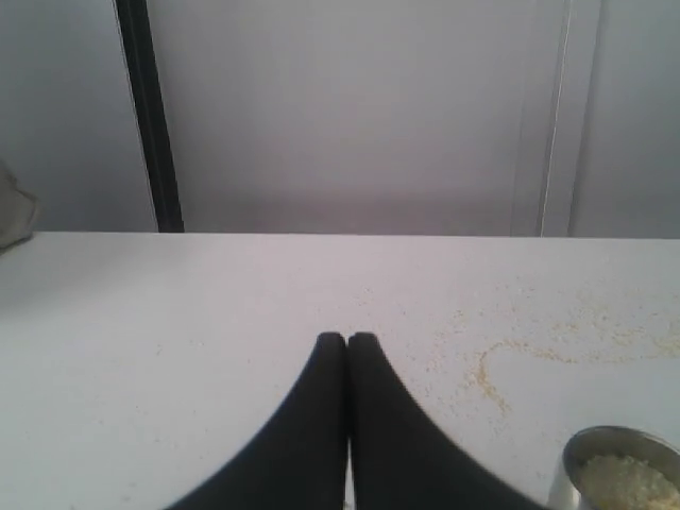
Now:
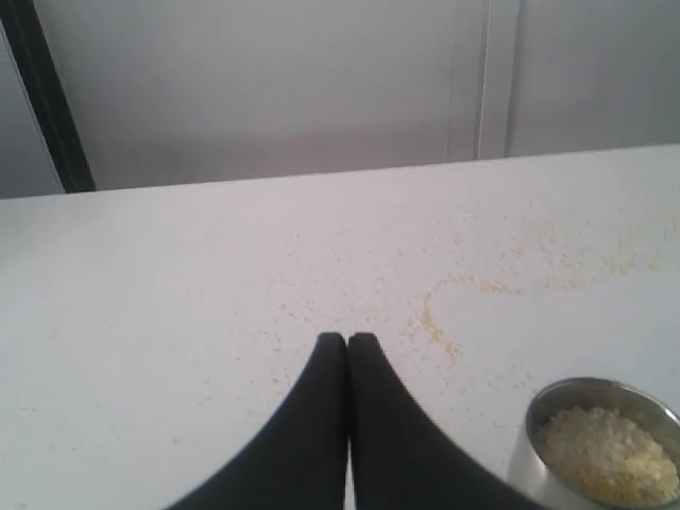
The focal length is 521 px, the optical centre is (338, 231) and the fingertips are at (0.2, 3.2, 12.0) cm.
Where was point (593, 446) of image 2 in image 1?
[621, 487]
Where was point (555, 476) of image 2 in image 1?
[585, 503]
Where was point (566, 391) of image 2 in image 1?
[601, 439]
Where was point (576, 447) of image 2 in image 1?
[606, 485]
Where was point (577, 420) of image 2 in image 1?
[610, 465]
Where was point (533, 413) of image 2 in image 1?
[571, 451]
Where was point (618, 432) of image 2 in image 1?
[645, 479]
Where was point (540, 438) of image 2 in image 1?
[575, 476]
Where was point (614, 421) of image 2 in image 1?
[643, 469]
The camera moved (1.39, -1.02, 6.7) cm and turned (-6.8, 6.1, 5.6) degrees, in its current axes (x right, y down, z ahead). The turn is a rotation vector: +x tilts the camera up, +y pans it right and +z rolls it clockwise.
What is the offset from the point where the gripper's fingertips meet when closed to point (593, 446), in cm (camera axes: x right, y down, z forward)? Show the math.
In image 1: (621, 487)
Lens distortion: small
Without the rotation = (621, 487) rotated by (6.8, -6.1, -5.6) degrees = (560, 381)
Shift in y = 381 − 446 = -65 px
Pixels from centre = 381 − 231 = 150 px
Depth = (focal length × move down − pixels from centre × move ahead) / shift = (521 × (-1.02) − 150 × 6.7) / (-65) = (-531.42 − 1005) / (-65) = -1536.42 / (-65) = 23.6 cm
Right of the camera ≈ 11.3 cm
Down from the camera ≈ 9.6 cm
From the fingertips = (right, down, depth) − fingertips = (11.3, 9.6, 23.6) − (0.2, 3.2, 12.0) = (11.1, 6.4, 11.6) cm
Between the fingers? no
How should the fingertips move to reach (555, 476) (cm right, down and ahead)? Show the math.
In image 1: (585, 503)
Lens distortion: small
Without the rotation = (585, 503) rotated by (6.8, -6.1, -5.6) degrees = (530, 399)
Shift in y = 399 − 476 = -77 px
Pixels from centre = 399 − 231 = 168 px
Depth = (focal length × move down − pixels from centre × move ahead) / shift = (521 × (-1.02) − 168 × 6.7) / (-77) = (-531.42 − 1125.6) / (-77) = -1657.02 / (-77) = 21.5 cm
Right of the camera ≈ 8.8 cm
Down from the camera ≈ 10.0 cm
From the fingertips = (right, down, depth) − fingertips = (8.8, 10.0, 21.5) − (0.2, 3.2, 12.0) = (8.6, 6.8, 9.5) cm
Between the fingers? no
